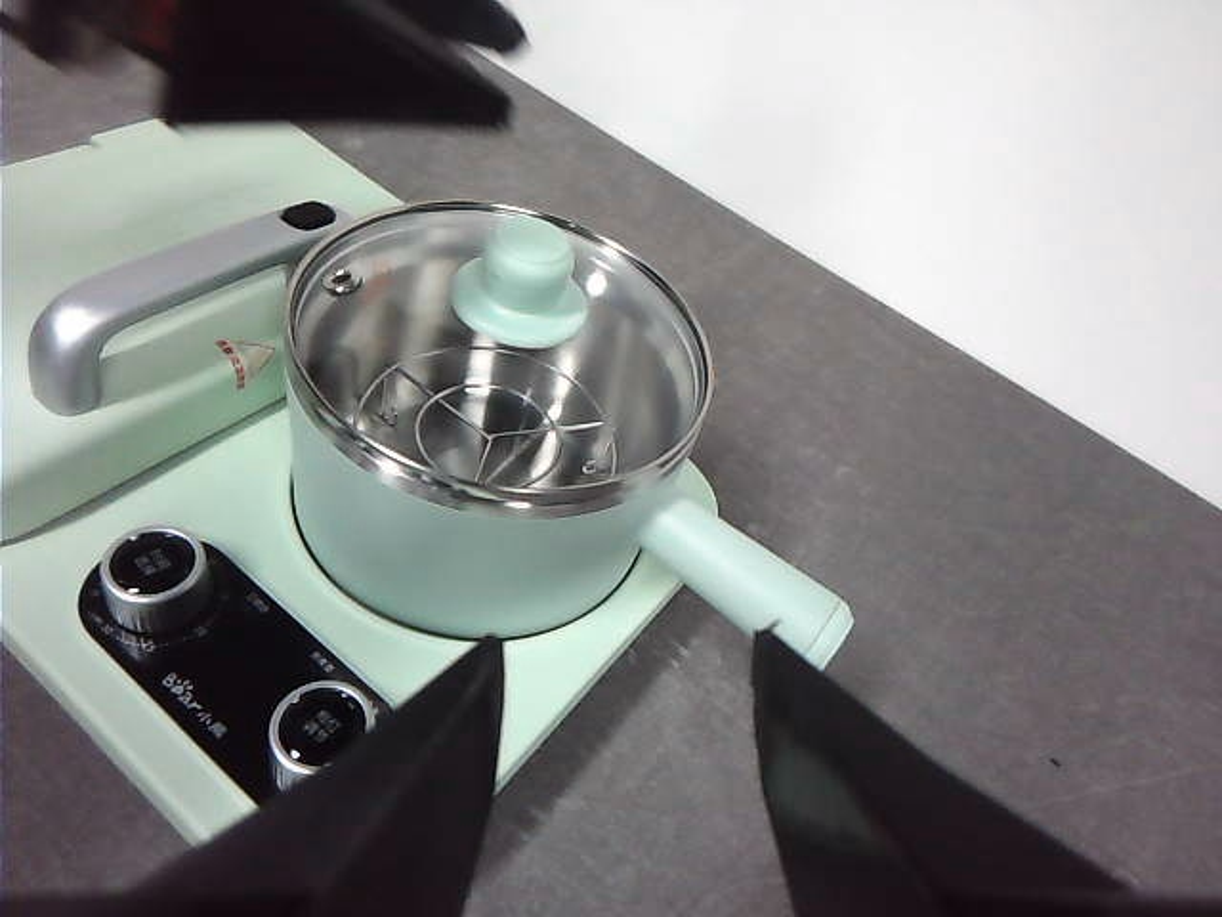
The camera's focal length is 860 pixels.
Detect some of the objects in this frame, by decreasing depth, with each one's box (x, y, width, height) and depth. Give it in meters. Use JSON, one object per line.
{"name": "mint green electric cooker", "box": [286, 203, 566, 462], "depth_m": 0.358}
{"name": "mint green pot", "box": [288, 388, 564, 279], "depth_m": 0.297}

